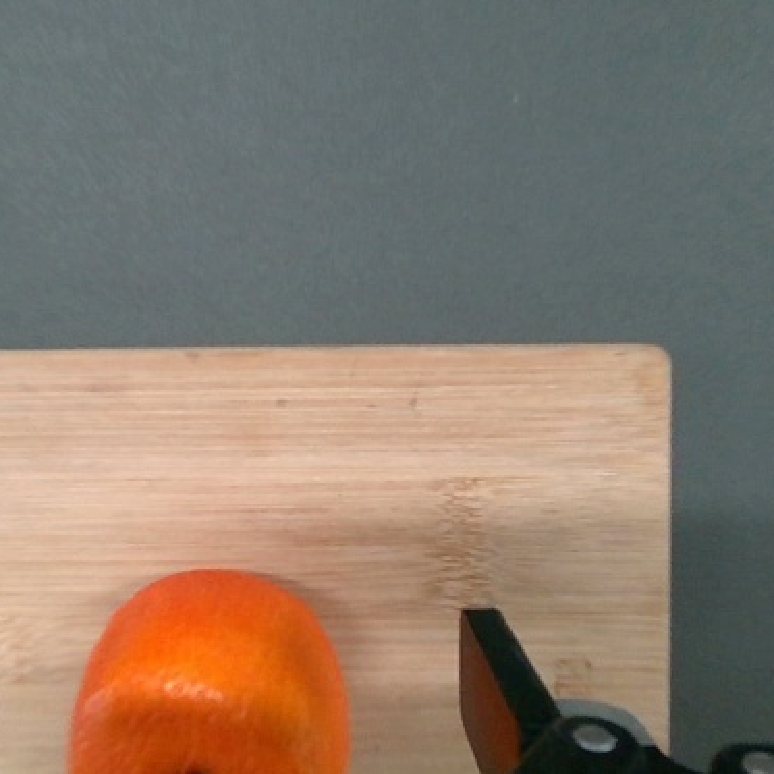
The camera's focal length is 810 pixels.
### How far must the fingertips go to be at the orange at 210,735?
1.5 cm

